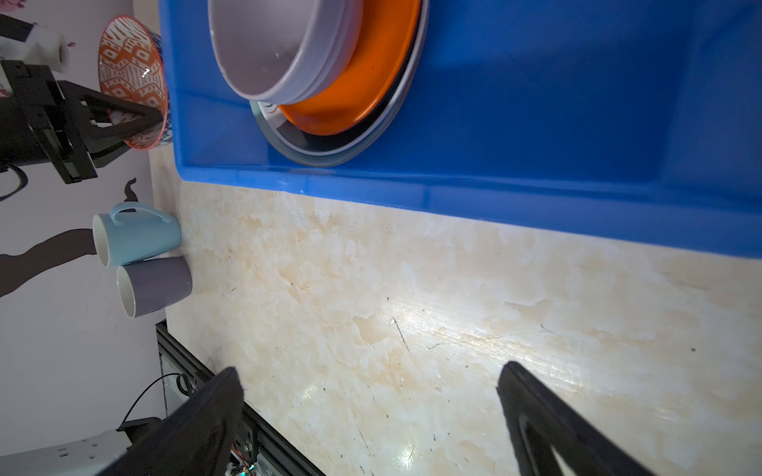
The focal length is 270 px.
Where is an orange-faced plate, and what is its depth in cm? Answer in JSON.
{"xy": [362, 82], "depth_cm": 19.1}
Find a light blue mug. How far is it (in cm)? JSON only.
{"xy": [135, 238], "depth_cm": 43.8}
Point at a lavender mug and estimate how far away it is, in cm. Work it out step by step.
Position in the image: (157, 286)
Opposite edges: (148, 259), (162, 308)
Span in pixels = √((162 - 148)² + (308 - 259)²) = 51 px
True span ≈ 8.4 cm
Depth = focal length × true span / span in pixels = 270 × 8.4 / 51 = 44.5 cm
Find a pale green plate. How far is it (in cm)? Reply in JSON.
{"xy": [330, 155], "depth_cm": 22.7}
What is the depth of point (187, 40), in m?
0.24
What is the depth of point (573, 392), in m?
0.18
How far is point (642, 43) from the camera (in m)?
0.14
